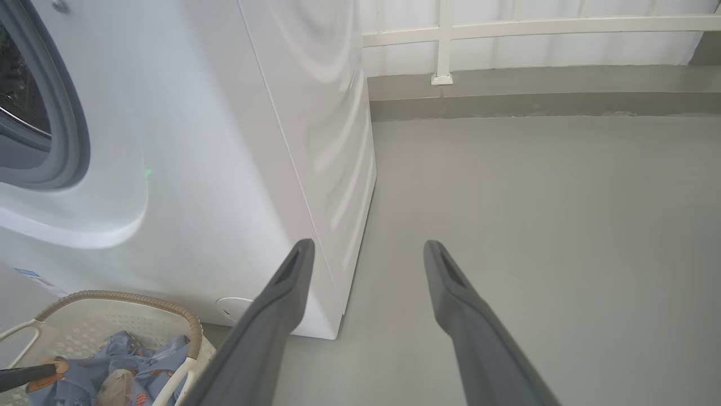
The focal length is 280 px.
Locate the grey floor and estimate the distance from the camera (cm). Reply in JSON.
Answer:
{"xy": [535, 198], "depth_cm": 60.8}

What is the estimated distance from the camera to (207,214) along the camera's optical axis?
0.248 metres

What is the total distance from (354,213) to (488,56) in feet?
3.140

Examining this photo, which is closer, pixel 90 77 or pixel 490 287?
pixel 90 77

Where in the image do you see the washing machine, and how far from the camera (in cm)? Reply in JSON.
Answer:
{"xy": [225, 141], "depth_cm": 18.8}

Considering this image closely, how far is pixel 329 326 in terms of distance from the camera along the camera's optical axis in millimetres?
389

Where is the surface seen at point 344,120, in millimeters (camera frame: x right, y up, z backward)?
(-22, 153, -409)

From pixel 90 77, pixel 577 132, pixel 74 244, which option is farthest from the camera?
pixel 577 132

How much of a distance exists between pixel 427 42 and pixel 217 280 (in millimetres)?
1022

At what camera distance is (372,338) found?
0.437m

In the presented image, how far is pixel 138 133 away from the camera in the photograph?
0.647 ft

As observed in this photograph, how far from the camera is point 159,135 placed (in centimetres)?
19.4

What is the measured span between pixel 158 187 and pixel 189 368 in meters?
0.198

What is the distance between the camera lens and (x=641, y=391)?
334 mm

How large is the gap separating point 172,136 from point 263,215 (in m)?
0.085

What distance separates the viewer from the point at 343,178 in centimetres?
41.6

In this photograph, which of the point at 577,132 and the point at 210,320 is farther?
the point at 577,132

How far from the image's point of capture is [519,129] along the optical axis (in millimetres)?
821

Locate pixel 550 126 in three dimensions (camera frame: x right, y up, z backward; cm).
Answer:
(57.0, 29.5, -81.0)
